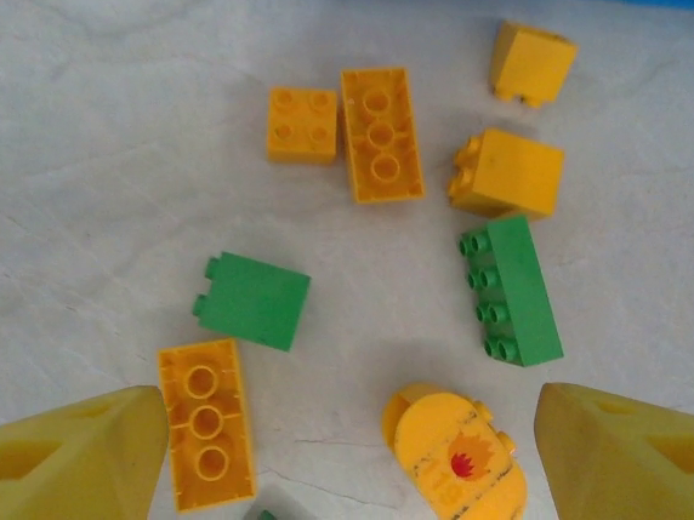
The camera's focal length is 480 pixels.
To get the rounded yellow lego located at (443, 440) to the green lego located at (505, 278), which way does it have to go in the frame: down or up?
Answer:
up
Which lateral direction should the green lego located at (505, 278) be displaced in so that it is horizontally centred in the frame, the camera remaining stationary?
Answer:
left
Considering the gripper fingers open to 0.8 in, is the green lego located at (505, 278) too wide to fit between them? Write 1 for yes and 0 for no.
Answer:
1
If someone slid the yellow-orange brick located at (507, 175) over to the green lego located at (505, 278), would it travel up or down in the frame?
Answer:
down
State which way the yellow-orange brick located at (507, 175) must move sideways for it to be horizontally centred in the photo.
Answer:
left
